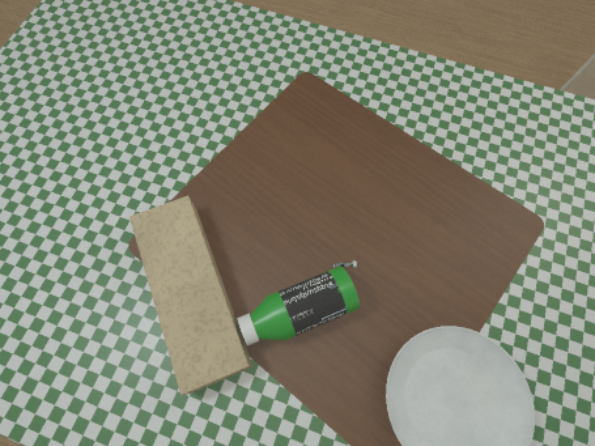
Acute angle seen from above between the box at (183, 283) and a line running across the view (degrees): 67 degrees
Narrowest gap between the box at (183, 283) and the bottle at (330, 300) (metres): 0.004 m
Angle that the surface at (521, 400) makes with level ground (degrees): 30 degrees
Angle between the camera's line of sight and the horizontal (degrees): 67 degrees
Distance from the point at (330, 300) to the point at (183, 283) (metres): 0.152 m
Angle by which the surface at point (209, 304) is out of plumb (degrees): 90 degrees
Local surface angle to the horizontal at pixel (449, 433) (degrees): 0 degrees
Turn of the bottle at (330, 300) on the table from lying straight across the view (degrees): 23 degrees
